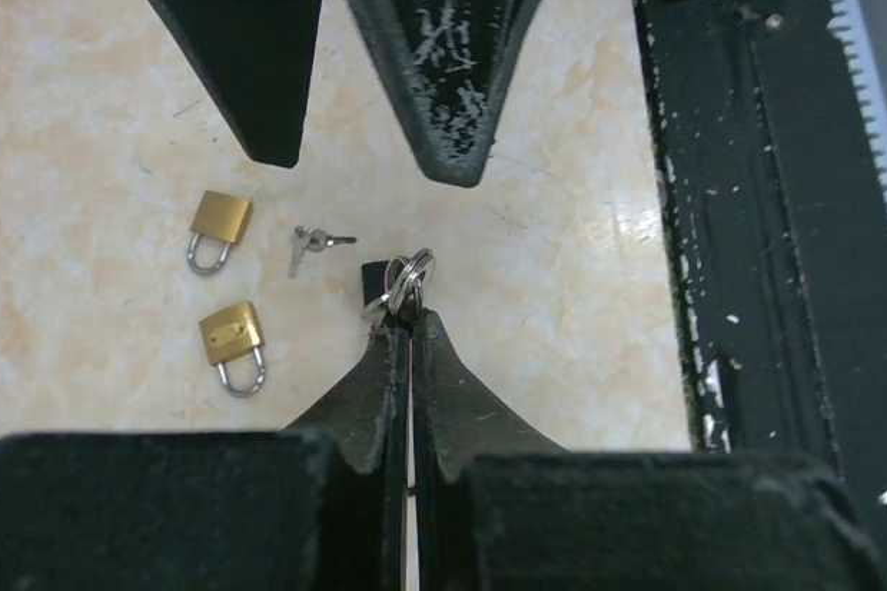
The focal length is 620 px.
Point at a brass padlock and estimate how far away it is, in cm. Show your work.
Position in the image: (231, 332)
Opposite edges: (223, 310), (251, 395)
Size in pixels = sqrt((251 - 223)^2 + (395 - 310)^2) = 89 px
Actual size: about 5.8 cm
Depth = focal length * actual size / size in pixels = 620 * 5.8 / 89 = 40.4 cm
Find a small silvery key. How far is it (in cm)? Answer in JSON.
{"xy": [311, 239], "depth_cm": 41.6}
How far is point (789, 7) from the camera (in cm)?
39.5
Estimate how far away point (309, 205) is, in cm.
42.6
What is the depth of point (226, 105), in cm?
15.7
